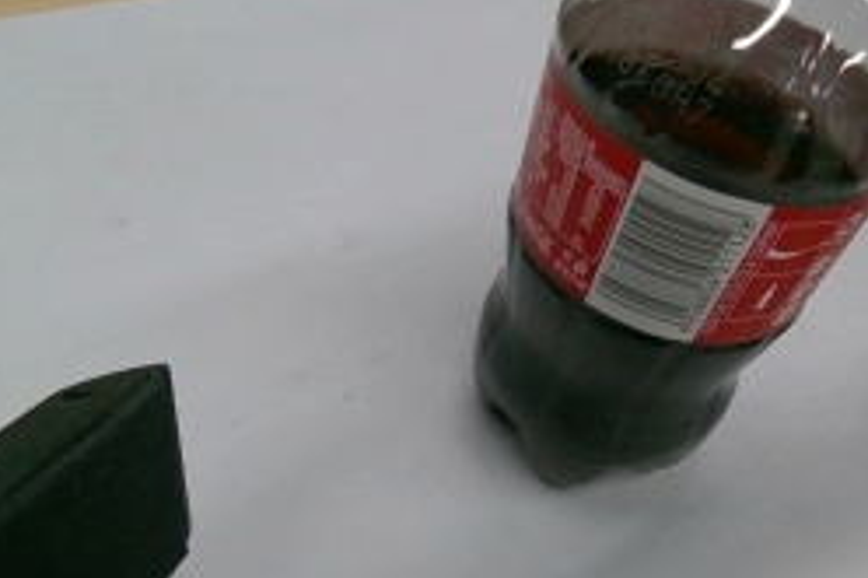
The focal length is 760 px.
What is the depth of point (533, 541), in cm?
17.9
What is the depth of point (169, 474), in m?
0.088
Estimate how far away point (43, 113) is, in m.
0.233
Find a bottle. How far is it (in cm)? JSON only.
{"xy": [740, 78], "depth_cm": 11.3}
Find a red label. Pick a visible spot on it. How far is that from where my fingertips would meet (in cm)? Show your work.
Where the fingertips would meet: at (562, 436), depth ≈ 11.4 cm
Red label: at (701, 264), depth ≈ 12.5 cm
Ahead = object depth − fingertip depth = 12.5 − 11.4 = 1.1 cm
Right of the fingertips ≈ 2.4 cm
Down from the fingertips ≈ -2.7 cm
Distance = √(ahead² + right² + down²) = √(1.1² + 2.4² + (-2.7)²) = 3.8 cm
